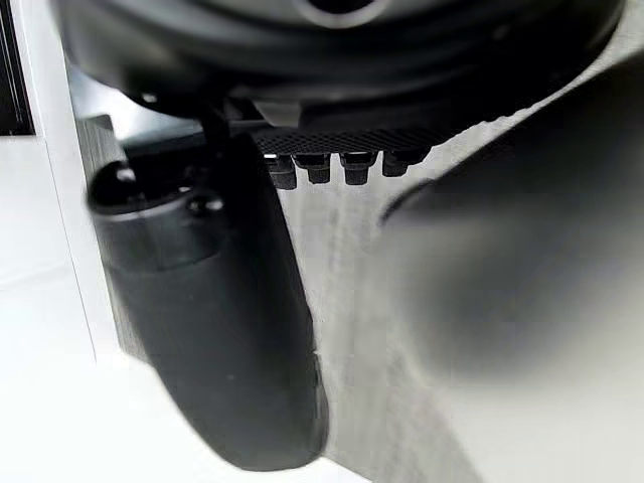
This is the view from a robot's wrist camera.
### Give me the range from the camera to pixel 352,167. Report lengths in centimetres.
About 13.2 centimetres

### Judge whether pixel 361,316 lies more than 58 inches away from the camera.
No

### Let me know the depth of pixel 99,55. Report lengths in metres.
About 0.043 metres

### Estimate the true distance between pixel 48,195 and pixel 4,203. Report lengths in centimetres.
About 11.5 centimetres

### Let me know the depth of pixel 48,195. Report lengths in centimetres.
About 95.3 centimetres

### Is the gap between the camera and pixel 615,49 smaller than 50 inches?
Yes

